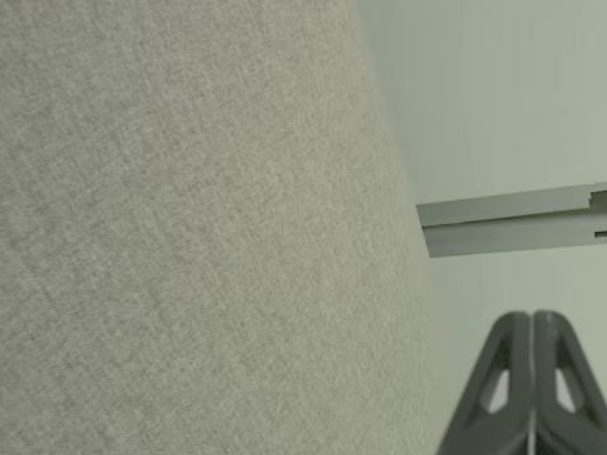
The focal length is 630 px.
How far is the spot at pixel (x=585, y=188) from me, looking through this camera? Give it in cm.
It's 67cm away.

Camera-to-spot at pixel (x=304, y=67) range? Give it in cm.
32cm or so.

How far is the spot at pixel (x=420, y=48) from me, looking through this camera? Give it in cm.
68cm or so.

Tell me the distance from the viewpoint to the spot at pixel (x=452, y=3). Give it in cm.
About 65cm.

